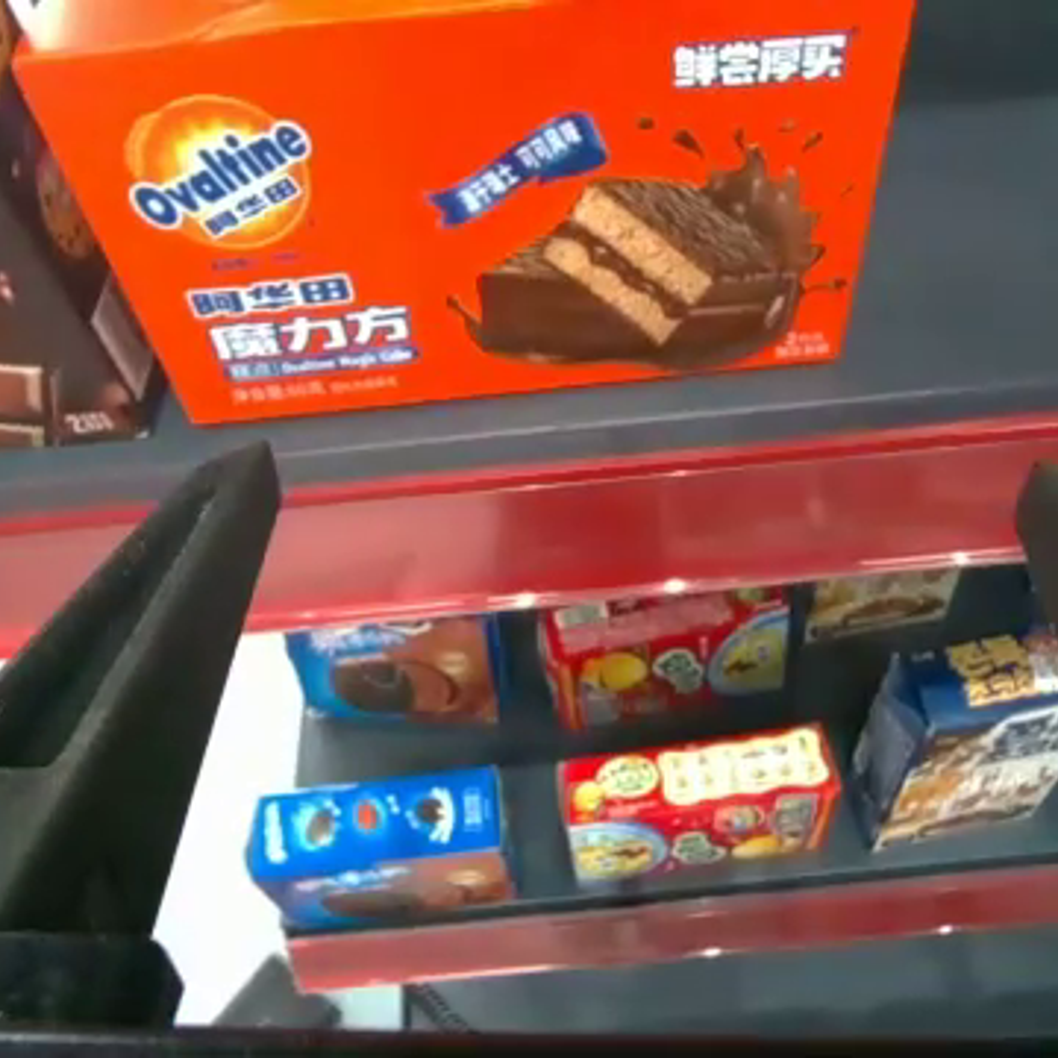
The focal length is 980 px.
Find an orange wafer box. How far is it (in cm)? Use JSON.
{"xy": [468, 192], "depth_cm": 20.2}
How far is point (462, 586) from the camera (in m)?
0.250
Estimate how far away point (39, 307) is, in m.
0.215
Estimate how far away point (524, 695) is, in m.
0.631
